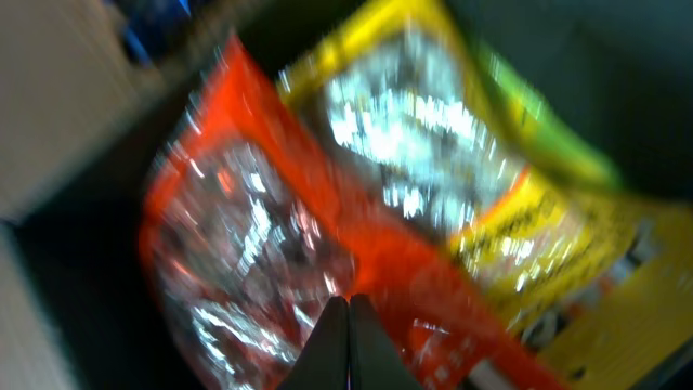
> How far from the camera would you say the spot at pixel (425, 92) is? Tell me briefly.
Close to 12.3 cm.
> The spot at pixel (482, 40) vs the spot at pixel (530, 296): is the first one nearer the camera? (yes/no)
no
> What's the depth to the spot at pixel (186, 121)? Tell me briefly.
12.9 cm, roughly.
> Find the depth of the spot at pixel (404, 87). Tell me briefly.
That's 12.5 cm.
